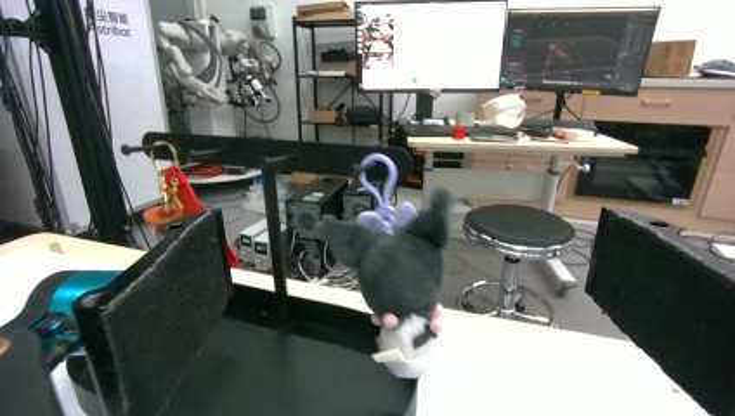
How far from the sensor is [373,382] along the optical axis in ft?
1.03

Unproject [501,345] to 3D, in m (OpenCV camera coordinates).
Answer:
(0.128, 0.132, 0.358)

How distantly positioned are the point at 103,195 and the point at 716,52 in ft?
10.69

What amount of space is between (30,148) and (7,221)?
1.14 meters

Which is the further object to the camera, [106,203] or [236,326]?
[106,203]

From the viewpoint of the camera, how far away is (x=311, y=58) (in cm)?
320.3

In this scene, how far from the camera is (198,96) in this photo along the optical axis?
255.8 centimetres

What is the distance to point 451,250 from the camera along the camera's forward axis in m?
1.98

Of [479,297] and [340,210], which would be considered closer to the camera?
[479,297]

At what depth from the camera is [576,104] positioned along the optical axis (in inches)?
85.57

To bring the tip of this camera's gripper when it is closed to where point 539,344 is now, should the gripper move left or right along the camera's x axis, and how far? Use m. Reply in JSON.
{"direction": "right", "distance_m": 0.157}

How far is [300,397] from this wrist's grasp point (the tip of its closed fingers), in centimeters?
24.4

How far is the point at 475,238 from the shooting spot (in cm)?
109.1

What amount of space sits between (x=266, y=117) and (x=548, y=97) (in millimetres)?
2367

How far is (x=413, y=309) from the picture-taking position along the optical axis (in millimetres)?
250

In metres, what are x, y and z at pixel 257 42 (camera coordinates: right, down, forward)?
(-0.933, -1.397, 3.180)

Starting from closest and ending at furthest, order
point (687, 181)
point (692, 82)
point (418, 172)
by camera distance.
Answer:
point (692, 82) < point (687, 181) < point (418, 172)

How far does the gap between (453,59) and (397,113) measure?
156.3 cm

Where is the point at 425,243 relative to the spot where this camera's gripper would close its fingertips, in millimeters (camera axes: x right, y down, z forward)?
(31, 19, 149)

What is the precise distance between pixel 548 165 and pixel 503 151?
0.58m

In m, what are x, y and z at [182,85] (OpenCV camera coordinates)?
(-1.216, -0.800, 2.468)

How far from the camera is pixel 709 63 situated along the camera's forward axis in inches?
81.07

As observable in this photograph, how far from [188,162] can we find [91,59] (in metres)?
1.17

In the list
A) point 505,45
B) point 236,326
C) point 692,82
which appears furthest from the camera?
point 692,82

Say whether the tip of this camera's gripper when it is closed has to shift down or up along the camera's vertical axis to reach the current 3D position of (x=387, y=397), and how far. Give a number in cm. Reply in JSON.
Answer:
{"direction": "down", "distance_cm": 14.5}

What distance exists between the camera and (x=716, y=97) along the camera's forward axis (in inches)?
76.63

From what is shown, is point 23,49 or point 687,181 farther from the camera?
point 687,181
